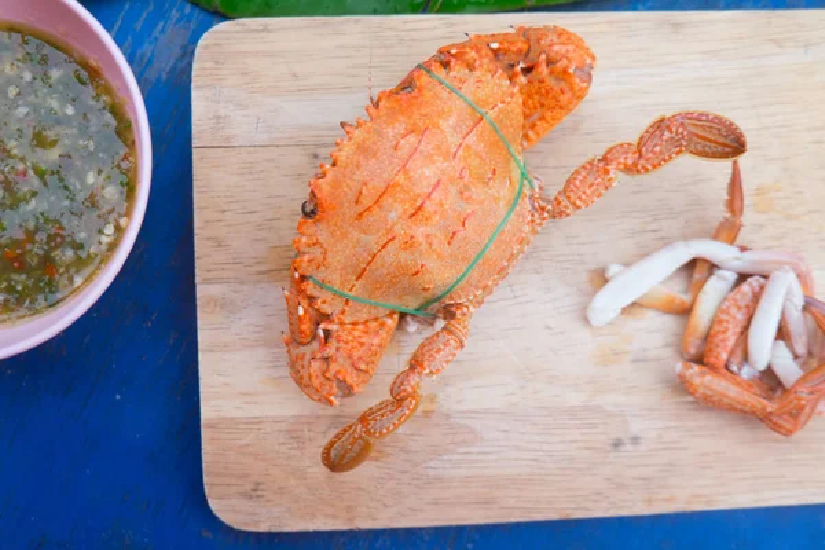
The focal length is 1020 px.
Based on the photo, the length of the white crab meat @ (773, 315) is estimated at 1.5 inches.
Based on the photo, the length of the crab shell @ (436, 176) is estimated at 5.0 inches.
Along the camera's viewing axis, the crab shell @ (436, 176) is 13.4 inches out.
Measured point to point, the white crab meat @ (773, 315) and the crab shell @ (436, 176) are 5.4 inches apart.
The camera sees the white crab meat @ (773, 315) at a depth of 14.8 inches.
